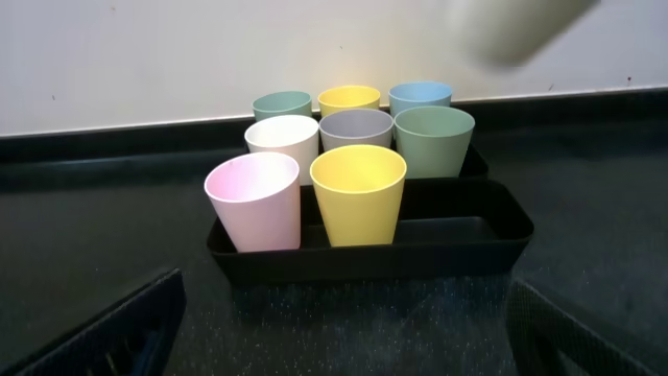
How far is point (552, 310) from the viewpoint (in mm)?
71

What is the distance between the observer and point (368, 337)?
0.24 meters

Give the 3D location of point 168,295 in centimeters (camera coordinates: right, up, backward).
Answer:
(-4.4, -2.9, -9.3)

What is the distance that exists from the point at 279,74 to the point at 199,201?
0.645ft

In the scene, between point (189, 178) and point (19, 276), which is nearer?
point (19, 276)

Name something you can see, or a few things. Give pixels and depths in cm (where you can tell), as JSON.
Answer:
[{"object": "paler green cup", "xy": [282, 104]}, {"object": "pink cup", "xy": [254, 201], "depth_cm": 24.1}, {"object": "grey cup", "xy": [356, 132]}, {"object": "yellow cup", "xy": [358, 193]}, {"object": "white cup", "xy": [282, 138]}, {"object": "blue cup", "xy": [420, 96]}]

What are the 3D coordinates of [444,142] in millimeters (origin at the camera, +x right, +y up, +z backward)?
(108, 43, -310)

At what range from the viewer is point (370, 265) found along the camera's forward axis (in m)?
0.27

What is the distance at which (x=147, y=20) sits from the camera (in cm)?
42.5

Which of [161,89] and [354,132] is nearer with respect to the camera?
[354,132]

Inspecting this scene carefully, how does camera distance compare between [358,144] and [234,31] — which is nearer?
[358,144]

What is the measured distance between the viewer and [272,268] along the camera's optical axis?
0.28 meters

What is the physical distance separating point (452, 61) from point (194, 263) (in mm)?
393

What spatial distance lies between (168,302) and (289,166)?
7.83 inches

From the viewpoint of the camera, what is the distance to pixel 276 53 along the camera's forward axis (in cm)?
44.2

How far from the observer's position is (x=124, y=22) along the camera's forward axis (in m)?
0.43

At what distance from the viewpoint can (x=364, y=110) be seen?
364mm

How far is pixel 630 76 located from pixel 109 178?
730 millimetres
